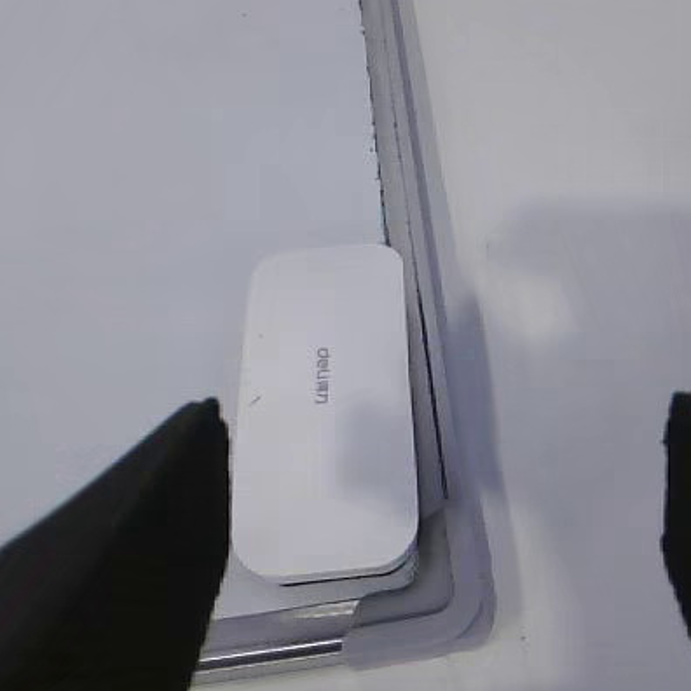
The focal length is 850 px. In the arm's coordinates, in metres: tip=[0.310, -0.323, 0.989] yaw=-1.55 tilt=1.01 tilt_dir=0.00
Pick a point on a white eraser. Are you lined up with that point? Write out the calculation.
White eraser: pixel (325, 409)
Where the gripper would land if lowered vertically: (414, 673)
Offset right in the picture ≈ -0.031 m
Offset up in the picture ≈ 0.080 m
Picture right, in the arm's axes = (cos(yaw), sin(yaw)) = (cos(-1.55), sin(-1.55)) = (0.021, -1.000)
Picture up, in the arm's axes = (-sin(yaw), cos(yaw)) = (1.000, 0.021)
Move = offset right × picture right + offset up × picture up = -0.031 × (0.021, -1.000) + 0.080 × (1.000, 0.021) = (0.079, 0.033) m
New position = tip + move = (0.310, -0.323) + (0.079, 0.033) = (0.389, -0.290) m
Distance to move = √(0.079² + 0.033²) = 0.086 m
Lined up (within 0.02 m)? 0.086 ≥ 0.02, so no
